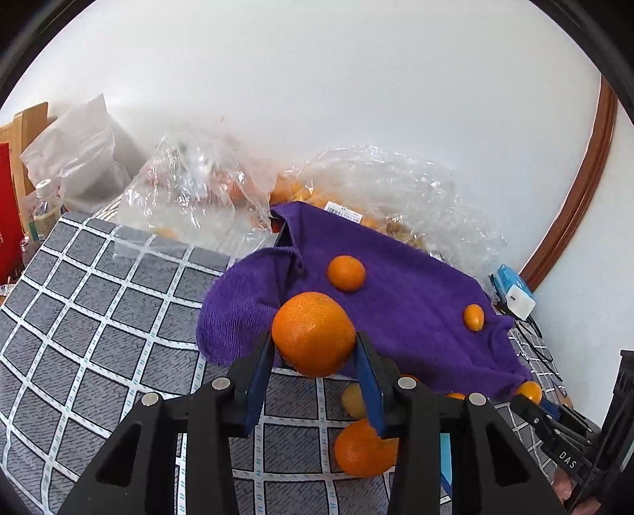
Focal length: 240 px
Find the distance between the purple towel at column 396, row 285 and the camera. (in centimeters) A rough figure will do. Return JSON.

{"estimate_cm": 31}

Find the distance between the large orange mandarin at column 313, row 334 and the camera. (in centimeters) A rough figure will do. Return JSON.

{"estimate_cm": 10}

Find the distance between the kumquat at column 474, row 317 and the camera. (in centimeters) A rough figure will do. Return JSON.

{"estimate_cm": 28}

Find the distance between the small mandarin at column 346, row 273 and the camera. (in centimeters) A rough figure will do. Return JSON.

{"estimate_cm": 24}

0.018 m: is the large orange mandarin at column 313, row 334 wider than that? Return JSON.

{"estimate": true}

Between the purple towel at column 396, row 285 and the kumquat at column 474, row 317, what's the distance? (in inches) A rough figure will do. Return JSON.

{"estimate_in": 5}

